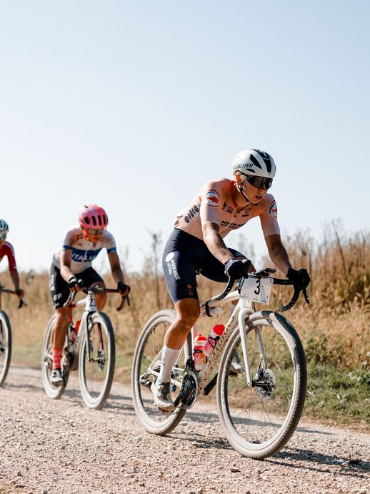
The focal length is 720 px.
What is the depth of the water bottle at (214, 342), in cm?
624.6
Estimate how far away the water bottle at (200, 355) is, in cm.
630.9
